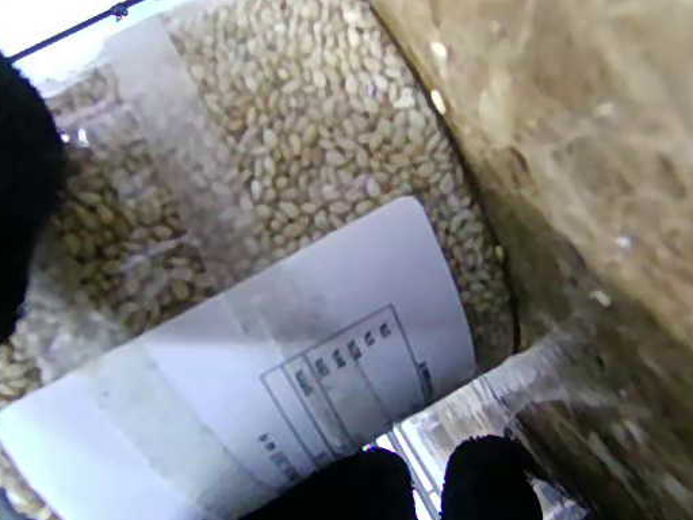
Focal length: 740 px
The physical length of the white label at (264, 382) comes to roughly 61 mm.
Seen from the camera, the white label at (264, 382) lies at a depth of 96 mm.
